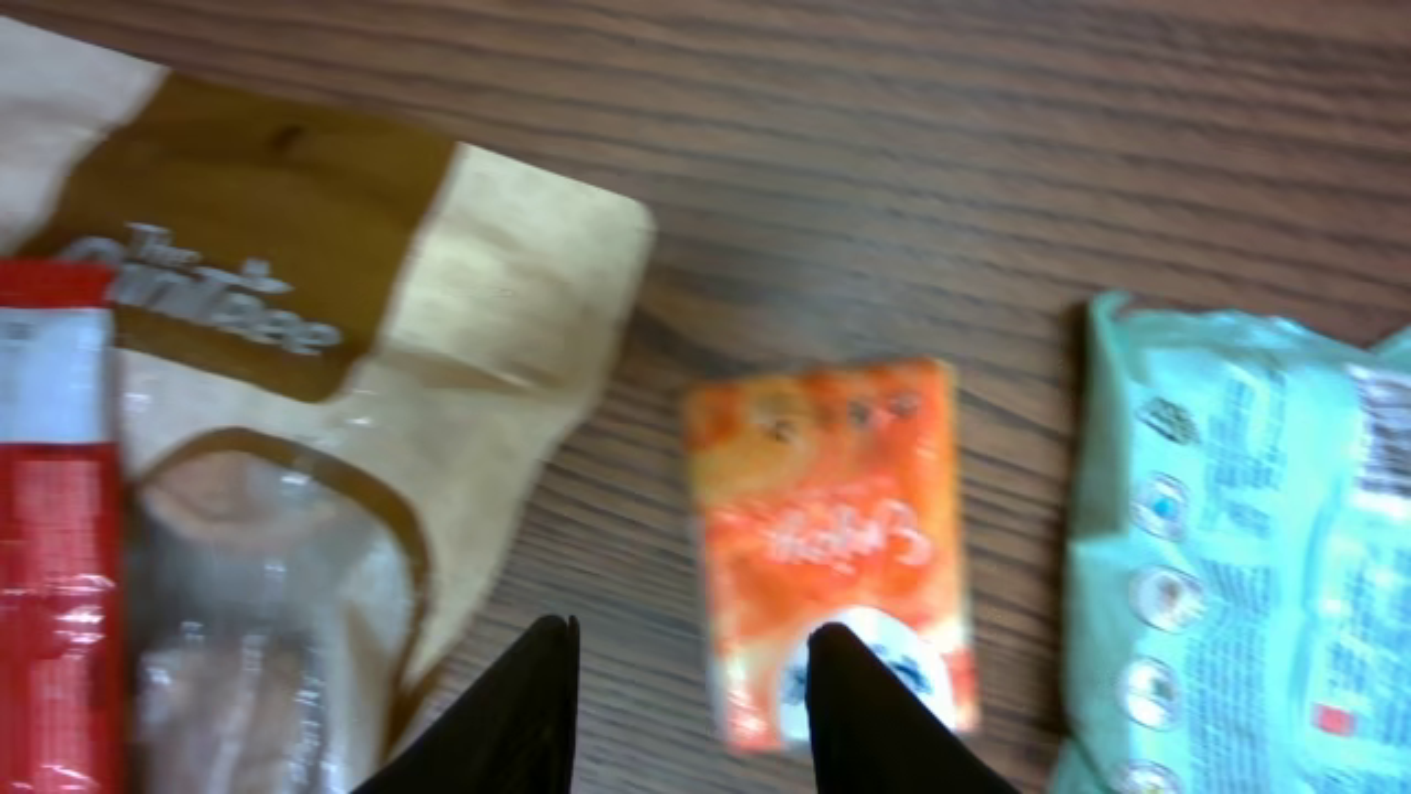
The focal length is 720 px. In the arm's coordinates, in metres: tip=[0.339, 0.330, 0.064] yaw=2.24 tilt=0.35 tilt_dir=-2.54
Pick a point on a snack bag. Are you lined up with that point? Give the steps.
Snack bag: pixel (825, 477)
Spot straight below the gripper: (694, 557)
Offset right in the picture ≈ 0.025 m
Offset up in the picture ≈ 0.016 m
Picture right, in the arm's axes = (cos(yaw), sin(yaw)) = (cos(2.24), sin(2.24)) = (-0.620, 0.784)
Picture up, in the arm's axes = (-sin(yaw), cos(yaw)) = (-0.784, -0.620)
Move = offset right * picture right + offset up * picture up = 0.025 * (-0.620, 0.784) + 0.016 * (-0.784, -0.620) = (-0.028, 0.010) m
Target = tip + move = (0.339, 0.330) + (-0.028, 0.010) = (0.311, 0.340) m
Distance to move = sqrt((-0.028)^2 + 0.010^2) = 0.030 m
Lined up (within 0.02 m)? 0.030 >= 0.02, so no
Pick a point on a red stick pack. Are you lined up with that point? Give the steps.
Red stick pack: pixel (60, 651)
Spot straight below the gripper: (694, 557)
Offset right in the picture ≈ -0.118 m
Offset up in the picture ≈ -0.017 m
Picture right, in the arm's axes = (cos(yaw), sin(yaw)) = (cos(2.24), sin(2.24)) = (-0.620, 0.784)
Picture up, in the arm's axes = (-sin(yaw), cos(yaw)) = (-0.784, -0.620)
Move = offset right * picture right + offset up * picture up = -0.118 * (-0.620, 0.784) + (-0.017) * (-0.784, -0.620) = (0.086, -0.082) m
Target = tip + move = (0.339, 0.330) + (0.086, -0.082) = (0.425, 0.248) m
Distance to move = sqrt(0.086^2 + (-0.082)^2) = 0.119 m
Lined up (within 0.02 m)? 0.119 >= 0.02, so no
